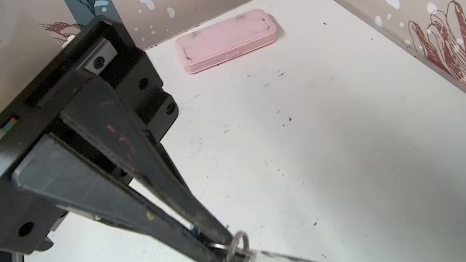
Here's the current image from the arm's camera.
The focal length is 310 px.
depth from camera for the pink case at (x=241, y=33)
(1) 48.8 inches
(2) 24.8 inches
2
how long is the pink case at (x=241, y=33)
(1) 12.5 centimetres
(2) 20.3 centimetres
2
